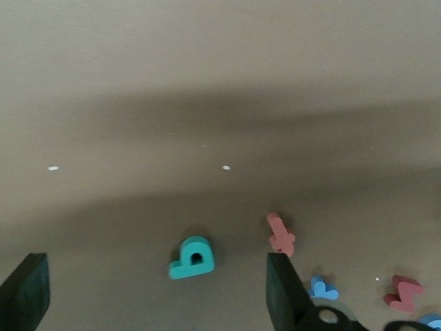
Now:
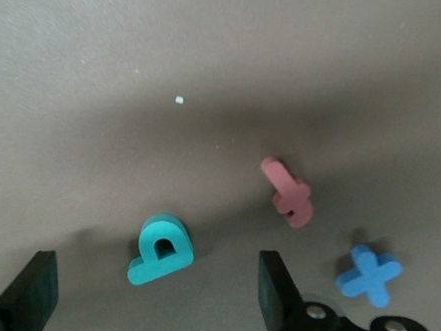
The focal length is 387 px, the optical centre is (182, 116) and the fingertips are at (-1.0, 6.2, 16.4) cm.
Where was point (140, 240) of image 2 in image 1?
[182, 251]
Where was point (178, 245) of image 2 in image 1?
[206, 258]
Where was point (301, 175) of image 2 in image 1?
[290, 228]
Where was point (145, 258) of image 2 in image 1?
[183, 263]
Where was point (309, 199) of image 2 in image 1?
[292, 244]
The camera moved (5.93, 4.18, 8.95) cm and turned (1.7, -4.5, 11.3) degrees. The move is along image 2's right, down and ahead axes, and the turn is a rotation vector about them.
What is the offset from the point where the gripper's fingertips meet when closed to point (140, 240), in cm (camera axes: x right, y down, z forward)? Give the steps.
In image 1: (182, 251)
Lens distortion: small
With the camera's turn undone = (182, 251) rotated by (-1.7, 4.5, -11.3) degrees = (241, 259)
Disparity in x = 241 - 140 = 101 px
Pixels from centre = 241 - 182 = 59 px
Depth = (focal length × move right - pixels from centre × move ahead) / disparity = (387 × 5.93 - 59 × 8.95) / 101 = (2294.91 - 528.05) / 101 = 1766.86 / 101 = 17.5 cm
Right of the camera = (x - centre x) × depth / focal length = (140 - 182) × 17.5 / 387 = -1.9 cm
Down from the camera = (y - centre y) × depth / focal length = (240 - 116) × 17.5 / 387 = 5.6 cm
Offset = (right, down, depth) - fingertips = (-1.9, 5.6, 17.5) - (-1.0, 6.2, 16.4) = (-0.9, -0.6, 1.1) cm
Would closing now pinch that exact spot? maybe
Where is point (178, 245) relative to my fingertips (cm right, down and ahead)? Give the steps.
In image 1: (206, 258)
Lens distortion: small
With the camera's turn undone = (206, 258) rotated by (-1.7, 4.5, -11.3) degrees = (266, 262)
Disparity in x = 266 - 178 = 88 px
Pixels from centre = 266 - 182 = 84 px
Depth = (focal length × move right - pixels from centre × move ahead) / disparity = (387 × 5.93 - 84 × 8.95) / 88 = (2294.91 - 751.8) / 88 = 1543.11 / 88 = 17.5 cm
Right of the camera = (x - centre x) × depth / focal length = (178 - 182) × 17.5 / 387 = -0.2 cm
Down from the camera = (y - centre y) × depth / focal length = (245 - 116) × 17.5 / 387 = 5.8 cm
Offset = (right, down, depth) - fingertips = (-0.2, 5.8, 17.5) - (-1.0, 6.2, 16.4) = (0.8, -0.4, 1.1) cm
Would closing now pinch that exact spot? maybe
